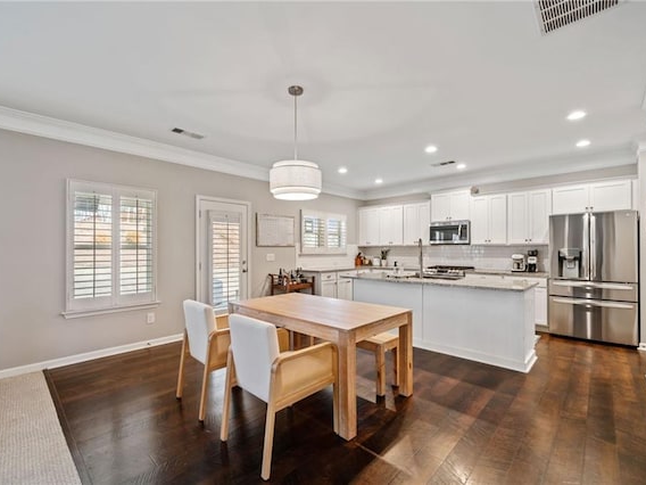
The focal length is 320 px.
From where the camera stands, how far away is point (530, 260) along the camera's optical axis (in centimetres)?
514

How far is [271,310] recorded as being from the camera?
280 cm

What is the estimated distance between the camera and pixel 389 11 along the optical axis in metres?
1.88

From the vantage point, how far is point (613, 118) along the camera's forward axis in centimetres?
337

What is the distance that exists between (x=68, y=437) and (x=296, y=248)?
4.27 m

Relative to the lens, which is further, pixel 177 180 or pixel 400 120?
pixel 177 180

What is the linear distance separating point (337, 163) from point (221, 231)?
211 centimetres

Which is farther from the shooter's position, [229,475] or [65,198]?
[65,198]

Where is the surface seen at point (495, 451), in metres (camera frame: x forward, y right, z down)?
(2.01, 1.09, 1.31)

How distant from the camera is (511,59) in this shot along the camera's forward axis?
233 cm

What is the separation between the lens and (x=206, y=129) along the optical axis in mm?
3762

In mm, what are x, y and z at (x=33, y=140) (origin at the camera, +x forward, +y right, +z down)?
(3462, -3021, -1065)

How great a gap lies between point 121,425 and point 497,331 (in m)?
3.53

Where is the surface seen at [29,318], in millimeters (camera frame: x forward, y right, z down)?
(3418, -3028, 779)

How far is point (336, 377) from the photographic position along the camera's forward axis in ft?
7.33

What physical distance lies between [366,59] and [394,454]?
2.67 meters

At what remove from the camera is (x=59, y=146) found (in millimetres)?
3617

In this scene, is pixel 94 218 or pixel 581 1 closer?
pixel 581 1

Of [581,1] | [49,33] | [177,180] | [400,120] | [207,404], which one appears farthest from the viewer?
[177,180]

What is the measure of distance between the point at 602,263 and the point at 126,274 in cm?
612

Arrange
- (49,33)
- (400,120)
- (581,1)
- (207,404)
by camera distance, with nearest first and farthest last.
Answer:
1. (581,1)
2. (49,33)
3. (207,404)
4. (400,120)

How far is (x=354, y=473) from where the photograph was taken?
1.84 metres

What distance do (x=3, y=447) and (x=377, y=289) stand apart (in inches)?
147
